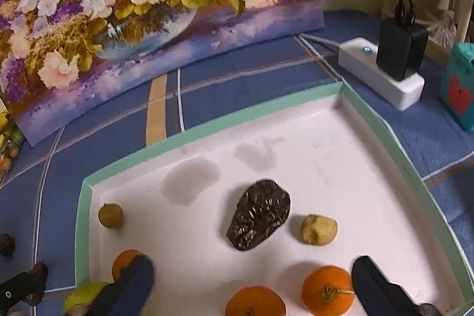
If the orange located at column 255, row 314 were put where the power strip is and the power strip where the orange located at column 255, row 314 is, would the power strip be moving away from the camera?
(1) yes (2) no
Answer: 2
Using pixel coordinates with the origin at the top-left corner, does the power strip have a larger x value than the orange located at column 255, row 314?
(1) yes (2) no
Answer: 1
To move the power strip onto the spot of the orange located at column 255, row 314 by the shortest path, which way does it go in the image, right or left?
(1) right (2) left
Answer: 2
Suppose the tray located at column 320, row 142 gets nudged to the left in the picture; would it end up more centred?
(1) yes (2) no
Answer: 1
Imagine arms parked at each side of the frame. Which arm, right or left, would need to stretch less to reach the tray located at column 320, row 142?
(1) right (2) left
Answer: 1
